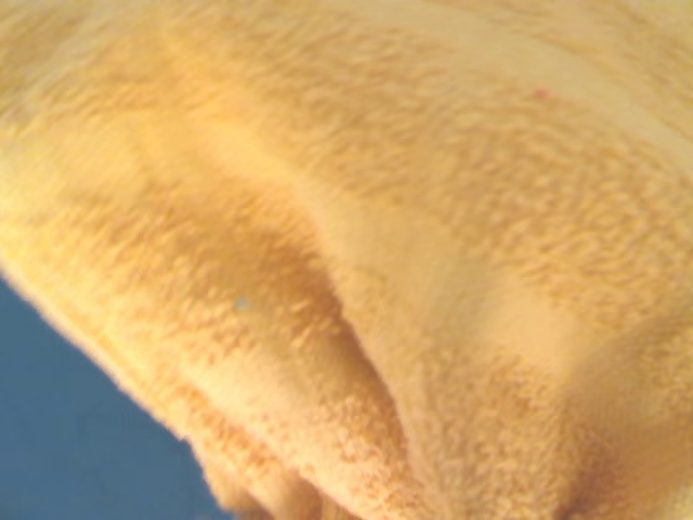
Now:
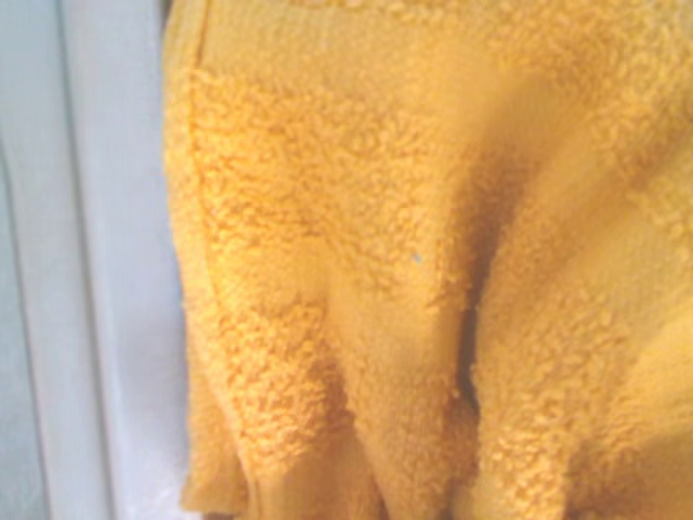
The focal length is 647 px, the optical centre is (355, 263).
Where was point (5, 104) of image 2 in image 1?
out of view
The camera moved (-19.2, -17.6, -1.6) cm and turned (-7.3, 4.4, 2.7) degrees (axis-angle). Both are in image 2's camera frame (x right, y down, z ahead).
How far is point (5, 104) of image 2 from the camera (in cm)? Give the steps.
Same point in image 1: out of view, so can't triangulate
Depth ≈ 13.7 cm
